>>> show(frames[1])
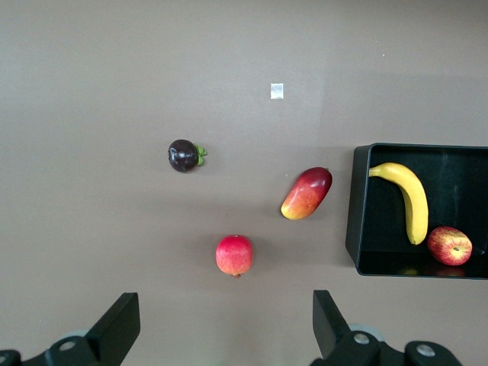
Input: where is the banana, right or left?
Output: Right.
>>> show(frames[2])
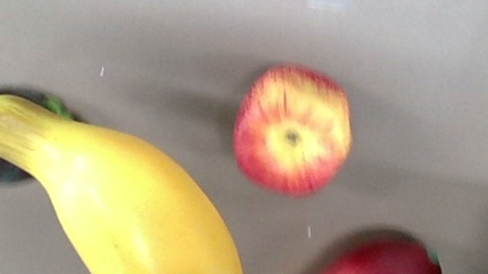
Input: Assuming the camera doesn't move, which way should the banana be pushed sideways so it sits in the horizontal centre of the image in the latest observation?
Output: Right.
